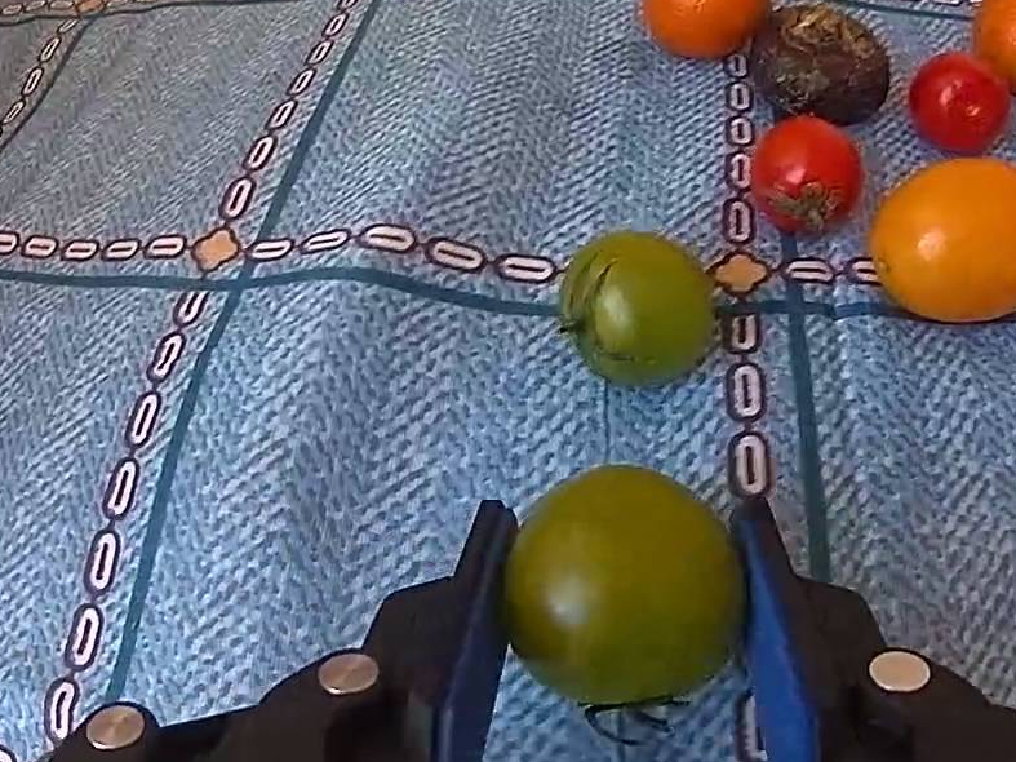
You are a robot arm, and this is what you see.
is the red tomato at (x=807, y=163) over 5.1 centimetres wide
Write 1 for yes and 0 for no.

0

